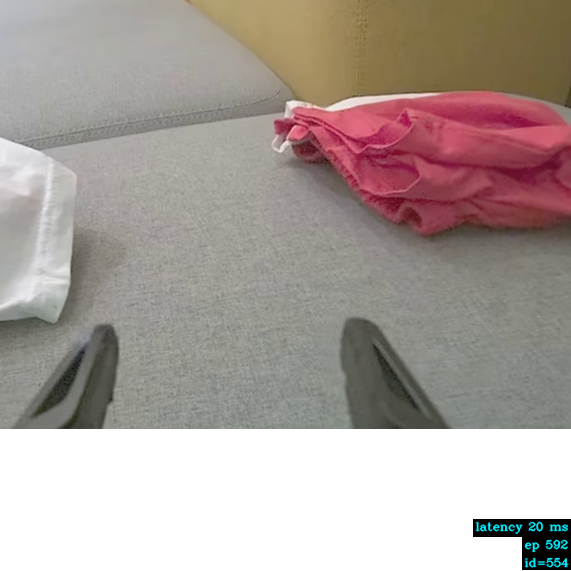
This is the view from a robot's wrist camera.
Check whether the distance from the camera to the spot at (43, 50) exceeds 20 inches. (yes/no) yes
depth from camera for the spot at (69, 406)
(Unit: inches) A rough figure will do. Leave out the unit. 3
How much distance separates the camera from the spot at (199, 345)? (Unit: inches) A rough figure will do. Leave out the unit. 9
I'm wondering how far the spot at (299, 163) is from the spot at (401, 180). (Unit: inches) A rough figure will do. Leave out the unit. 4
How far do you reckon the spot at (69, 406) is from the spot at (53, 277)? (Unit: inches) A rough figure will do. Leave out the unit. 7
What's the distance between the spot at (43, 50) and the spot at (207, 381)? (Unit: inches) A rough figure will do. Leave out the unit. 30
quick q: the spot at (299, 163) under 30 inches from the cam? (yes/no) yes
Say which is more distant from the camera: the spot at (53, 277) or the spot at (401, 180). spot at (401, 180)
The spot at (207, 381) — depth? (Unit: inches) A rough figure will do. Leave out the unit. 8
